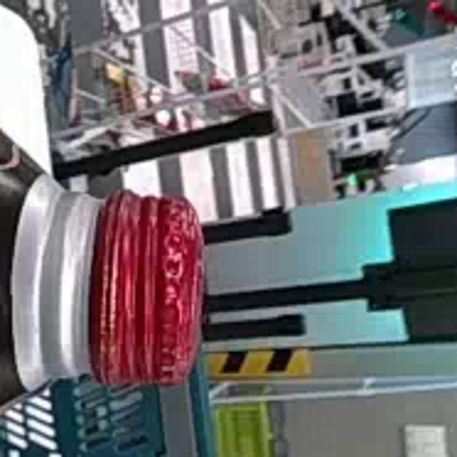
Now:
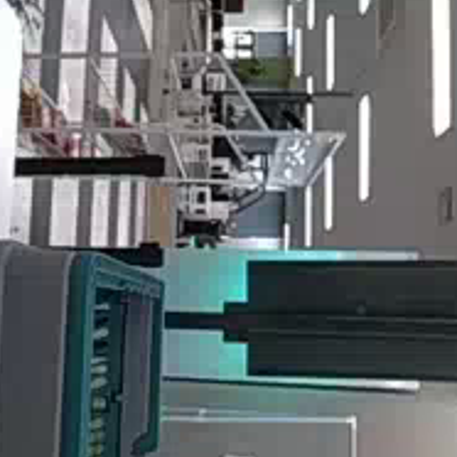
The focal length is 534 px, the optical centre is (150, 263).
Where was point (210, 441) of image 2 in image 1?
[383, 412]
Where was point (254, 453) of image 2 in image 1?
[443, 422]
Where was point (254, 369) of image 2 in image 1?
[415, 336]
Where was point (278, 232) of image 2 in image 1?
[456, 147]
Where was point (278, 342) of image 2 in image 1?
[439, 304]
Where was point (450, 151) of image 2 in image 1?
out of view
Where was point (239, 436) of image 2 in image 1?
[419, 405]
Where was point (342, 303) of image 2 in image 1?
out of view
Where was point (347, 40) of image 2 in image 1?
out of view
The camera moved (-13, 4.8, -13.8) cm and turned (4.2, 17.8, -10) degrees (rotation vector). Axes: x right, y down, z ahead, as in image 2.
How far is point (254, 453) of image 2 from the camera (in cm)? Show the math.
Match in image 1: (443, 422)
Lens distortion: small
Corrected for the turn = (443, 422) rotated by (-4.2, -17.8, 10) degrees = (227, 478)
Shift in x = 227 - 254 = -27 px
Pixels from centre = 227 - 150 = 77 px
Depth = (focal length * move right - pixels from centre * move ahead) / shift = (534 * (-13) - 77 * (-13.8)) / (-27) = (-6942 - (-1062.6)) / (-27) = -5879.4 / (-27) = 217.8 cm
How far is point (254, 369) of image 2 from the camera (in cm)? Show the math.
Match in image 1: (415, 336)
Lens distortion: small
Corrected for the turn = (415, 336) rotated by (-4.2, -17.8, 10) degrees = (216, 396)
Shift in x = 216 - 254 = -38 px
Pixels from centre = 216 - 150 = 66 px
Depth = (focal length * move right - pixels from centre * move ahead) / shift = (534 * (-13) - 66 * (-13.8)) / (-38) = (-6942 - (-910.8)) / (-38) = -6031.2 / (-38) = 158.7 cm
